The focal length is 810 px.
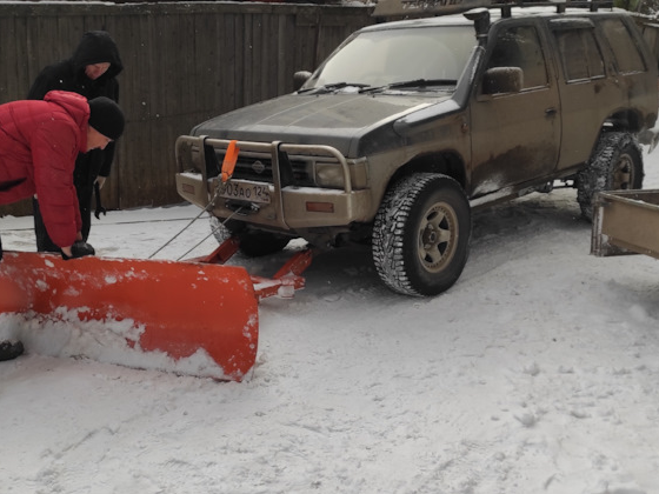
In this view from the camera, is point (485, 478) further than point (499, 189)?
No

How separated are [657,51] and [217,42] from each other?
10995mm

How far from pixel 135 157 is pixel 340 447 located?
6.58 m

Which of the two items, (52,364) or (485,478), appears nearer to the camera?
(485,478)

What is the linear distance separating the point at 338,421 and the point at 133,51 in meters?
6.67

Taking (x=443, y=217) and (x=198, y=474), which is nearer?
(x=198, y=474)

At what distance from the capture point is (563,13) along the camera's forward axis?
22.7 feet

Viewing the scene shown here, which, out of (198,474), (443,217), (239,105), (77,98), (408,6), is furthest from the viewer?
(239,105)

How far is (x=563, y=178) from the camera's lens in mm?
6881

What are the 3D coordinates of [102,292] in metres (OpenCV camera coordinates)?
(-1.24, 0.25, 4.35)

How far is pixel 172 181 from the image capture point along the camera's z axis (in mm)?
9774

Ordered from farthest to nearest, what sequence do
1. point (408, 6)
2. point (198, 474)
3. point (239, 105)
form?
point (239, 105)
point (408, 6)
point (198, 474)

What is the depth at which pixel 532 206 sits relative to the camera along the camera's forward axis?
8034 mm

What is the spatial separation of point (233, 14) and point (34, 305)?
634 cm

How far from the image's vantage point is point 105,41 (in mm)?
4975

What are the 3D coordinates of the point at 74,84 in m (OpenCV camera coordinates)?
(-1.64, -1.05, 5.12)

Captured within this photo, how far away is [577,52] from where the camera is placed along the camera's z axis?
6814mm

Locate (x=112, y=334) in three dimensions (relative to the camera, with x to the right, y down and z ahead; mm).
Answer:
(-1180, 476, 4335)

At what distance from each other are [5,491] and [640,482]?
8.29 feet

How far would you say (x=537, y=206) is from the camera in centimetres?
804

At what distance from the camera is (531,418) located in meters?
3.77

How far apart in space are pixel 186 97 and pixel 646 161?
651 cm

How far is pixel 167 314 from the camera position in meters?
4.20
